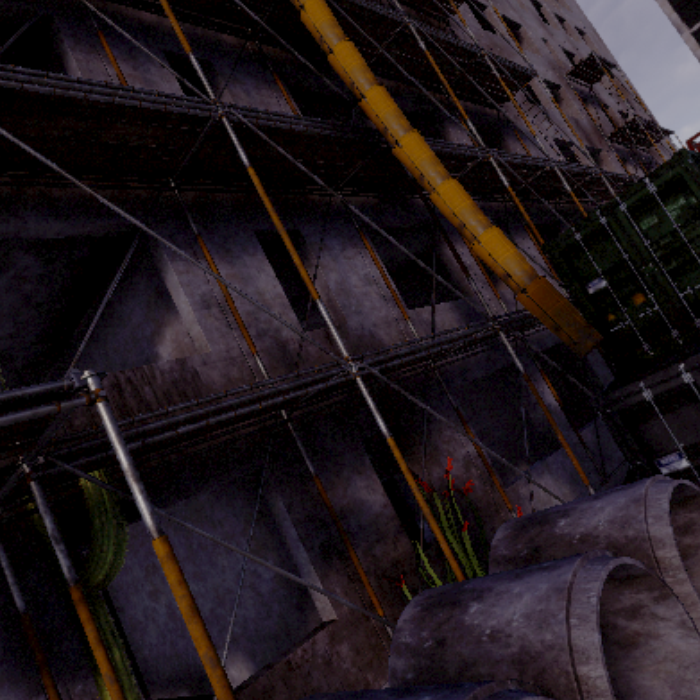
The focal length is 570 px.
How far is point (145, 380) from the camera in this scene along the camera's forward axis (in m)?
7.10

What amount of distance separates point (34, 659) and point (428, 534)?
13.3 m

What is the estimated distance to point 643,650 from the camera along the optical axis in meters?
3.40

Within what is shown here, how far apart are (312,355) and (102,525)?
4.64 metres

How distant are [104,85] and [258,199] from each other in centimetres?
400

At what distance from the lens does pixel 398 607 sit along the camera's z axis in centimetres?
807

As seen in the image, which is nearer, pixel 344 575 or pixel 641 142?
pixel 344 575

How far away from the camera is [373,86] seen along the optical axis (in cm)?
928

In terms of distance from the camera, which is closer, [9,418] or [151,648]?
[9,418]

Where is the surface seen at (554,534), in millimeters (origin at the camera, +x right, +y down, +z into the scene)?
(1394, 1290, 4064)

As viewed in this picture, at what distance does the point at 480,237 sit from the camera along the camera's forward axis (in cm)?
853

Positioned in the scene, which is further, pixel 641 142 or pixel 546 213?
pixel 641 142

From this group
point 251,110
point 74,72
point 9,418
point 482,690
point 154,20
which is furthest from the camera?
point 154,20

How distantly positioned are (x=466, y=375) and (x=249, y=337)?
18.2 ft

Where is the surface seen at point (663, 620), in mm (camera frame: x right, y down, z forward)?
(1742, 1530, 3327)

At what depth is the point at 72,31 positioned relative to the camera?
9.29 m

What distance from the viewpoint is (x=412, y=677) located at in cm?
317

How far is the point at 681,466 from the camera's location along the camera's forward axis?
734 centimetres

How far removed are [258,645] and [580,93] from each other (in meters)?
33.7

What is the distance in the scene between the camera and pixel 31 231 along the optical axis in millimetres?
7202

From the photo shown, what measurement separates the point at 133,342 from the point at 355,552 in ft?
18.0

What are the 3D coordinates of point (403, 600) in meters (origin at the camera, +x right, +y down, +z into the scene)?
(0.75, 3.64, 8.20)

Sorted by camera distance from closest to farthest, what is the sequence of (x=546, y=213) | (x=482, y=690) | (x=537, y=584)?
1. (x=482, y=690)
2. (x=537, y=584)
3. (x=546, y=213)
